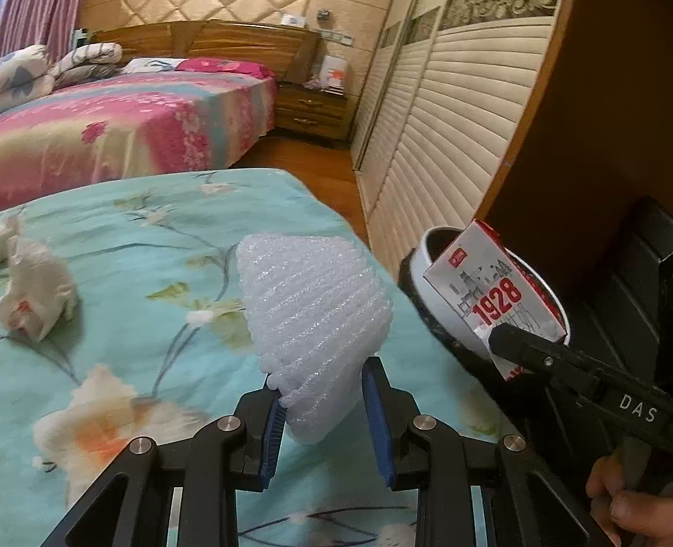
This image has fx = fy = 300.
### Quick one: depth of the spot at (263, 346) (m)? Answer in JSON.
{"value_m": 0.11}

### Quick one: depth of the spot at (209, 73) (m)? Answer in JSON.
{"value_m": 1.37}

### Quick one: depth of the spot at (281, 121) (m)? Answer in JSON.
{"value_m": 1.89}

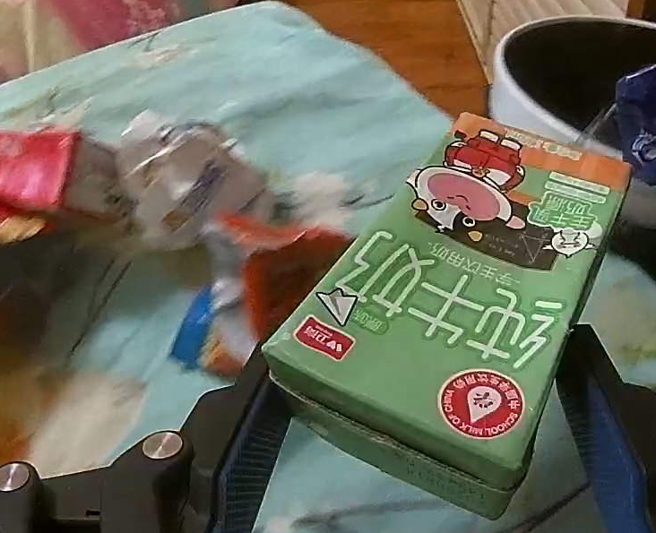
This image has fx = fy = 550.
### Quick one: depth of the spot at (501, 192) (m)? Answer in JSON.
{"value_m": 0.11}

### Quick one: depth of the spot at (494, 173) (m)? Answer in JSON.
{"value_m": 0.12}

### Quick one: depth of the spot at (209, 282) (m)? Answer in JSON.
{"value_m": 0.22}

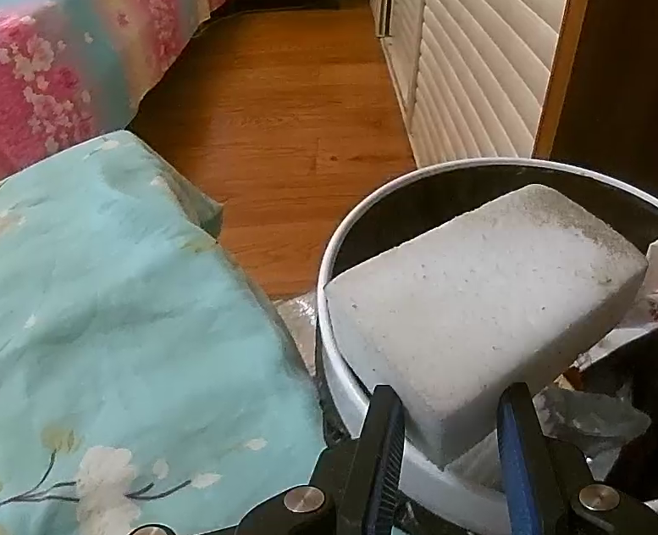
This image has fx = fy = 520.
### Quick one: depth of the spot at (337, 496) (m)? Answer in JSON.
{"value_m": 0.08}

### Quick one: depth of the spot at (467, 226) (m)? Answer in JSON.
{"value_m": 0.14}

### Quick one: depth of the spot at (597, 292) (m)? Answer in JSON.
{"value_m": 0.13}

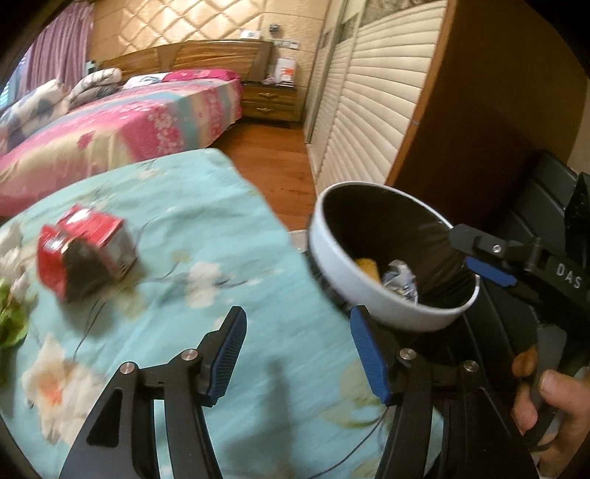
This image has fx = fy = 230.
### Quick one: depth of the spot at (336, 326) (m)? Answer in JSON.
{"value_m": 0.16}

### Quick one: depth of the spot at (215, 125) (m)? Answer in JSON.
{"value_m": 1.15}

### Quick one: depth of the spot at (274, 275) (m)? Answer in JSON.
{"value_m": 0.18}

